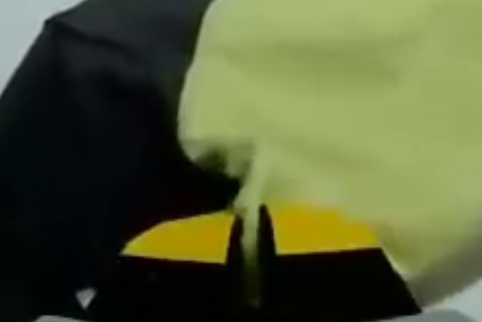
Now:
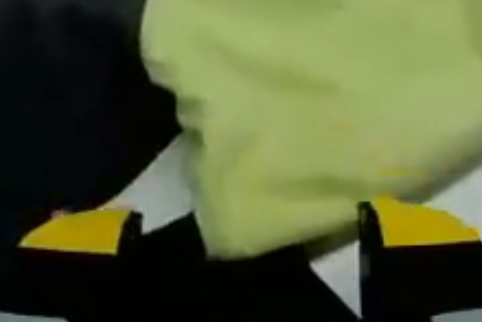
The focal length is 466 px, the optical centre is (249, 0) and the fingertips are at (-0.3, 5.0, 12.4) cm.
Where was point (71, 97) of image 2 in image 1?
[105, 168]
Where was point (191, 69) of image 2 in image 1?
[232, 142]
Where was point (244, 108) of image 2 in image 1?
[286, 191]
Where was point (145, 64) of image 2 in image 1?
[183, 139]
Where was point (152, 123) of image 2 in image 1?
[189, 200]
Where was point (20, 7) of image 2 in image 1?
[54, 64]
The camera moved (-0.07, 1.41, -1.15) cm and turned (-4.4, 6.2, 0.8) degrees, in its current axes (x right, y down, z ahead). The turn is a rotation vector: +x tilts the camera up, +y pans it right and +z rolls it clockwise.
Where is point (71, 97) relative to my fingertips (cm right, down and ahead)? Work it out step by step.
Same point in image 1: (105, 168)
Lens distortion: too large to triangulate
Depth by eye ≈ 17.5 cm
Right of the camera ≈ -7.2 cm
Down from the camera ≈ 3.9 cm
From the fingertips = (right, down, depth) - fingertips = (-7.2, 3.9, 17.5) - (-0.3, 5.0, 12.4) = (-6.9, -1.1, 5.1) cm
If I closed now, would that point be between the fingertips? no
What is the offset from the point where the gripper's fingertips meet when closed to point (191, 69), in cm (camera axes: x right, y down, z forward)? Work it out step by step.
Same point in image 1: (232, 142)
Lens distortion: too large to triangulate
Depth by eye ≈ 18.1 cm
Right of the camera = (x - centre x) · depth / focal length = (191 - 249) · 18.1 / 466 = -2.3 cm
Down from the camera = (y - centre y) · depth / focal length = (69 - 0) · 18.1 / 466 = 2.7 cm
From the fingertips = (right, down, depth) - fingertips = (-2.3, 2.7, 18.1) - (-0.3, 5.0, 12.4) = (-2.0, -2.3, 5.7) cm
If I closed now, would that point be between the fingertips? no
